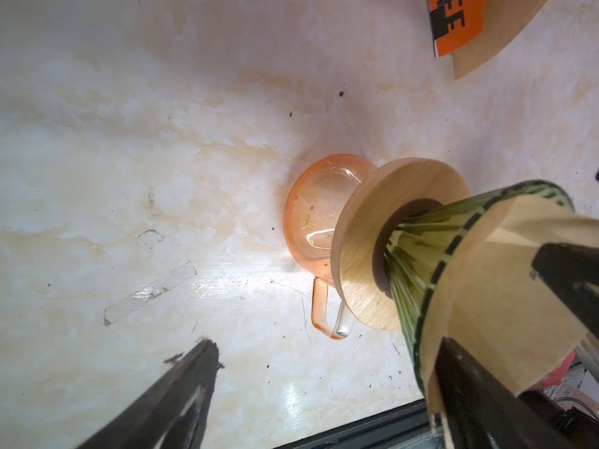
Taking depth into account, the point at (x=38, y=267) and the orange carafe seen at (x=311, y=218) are 18.6 centimetres apart.
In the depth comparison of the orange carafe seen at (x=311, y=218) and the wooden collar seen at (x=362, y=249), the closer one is the wooden collar.
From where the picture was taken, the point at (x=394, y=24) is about 20.1 centimetres away.
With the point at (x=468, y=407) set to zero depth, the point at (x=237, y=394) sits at 18.1 centimetres.
